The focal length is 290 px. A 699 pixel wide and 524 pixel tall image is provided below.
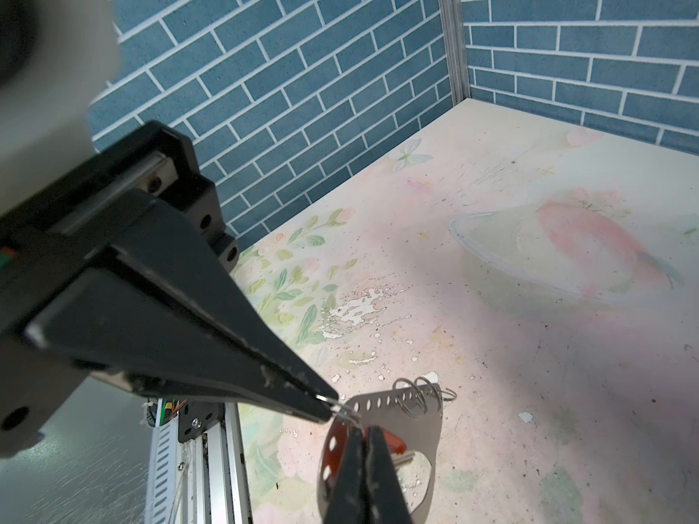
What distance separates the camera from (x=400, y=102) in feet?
2.39

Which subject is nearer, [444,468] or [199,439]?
[444,468]

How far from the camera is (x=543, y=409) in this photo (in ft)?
0.91

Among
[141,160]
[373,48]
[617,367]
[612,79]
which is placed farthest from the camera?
[373,48]

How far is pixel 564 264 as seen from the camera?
0.36 m

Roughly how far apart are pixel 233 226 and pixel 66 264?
68.6 centimetres

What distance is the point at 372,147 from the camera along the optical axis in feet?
2.50

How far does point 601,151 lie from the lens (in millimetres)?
453

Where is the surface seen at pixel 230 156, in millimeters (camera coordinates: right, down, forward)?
(-249, -205, 642)

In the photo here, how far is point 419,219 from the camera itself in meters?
0.52

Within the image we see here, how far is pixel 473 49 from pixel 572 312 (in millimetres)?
614

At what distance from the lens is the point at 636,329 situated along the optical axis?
28.8 cm

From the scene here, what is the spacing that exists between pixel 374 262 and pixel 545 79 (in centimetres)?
46.7

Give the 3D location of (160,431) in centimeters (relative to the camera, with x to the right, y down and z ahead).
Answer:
(-28.7, 24.3, 45.5)

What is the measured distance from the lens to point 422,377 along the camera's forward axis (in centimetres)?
34.6

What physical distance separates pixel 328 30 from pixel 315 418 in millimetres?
687

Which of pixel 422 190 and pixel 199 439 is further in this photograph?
pixel 422 190

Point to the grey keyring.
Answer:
(423,424)
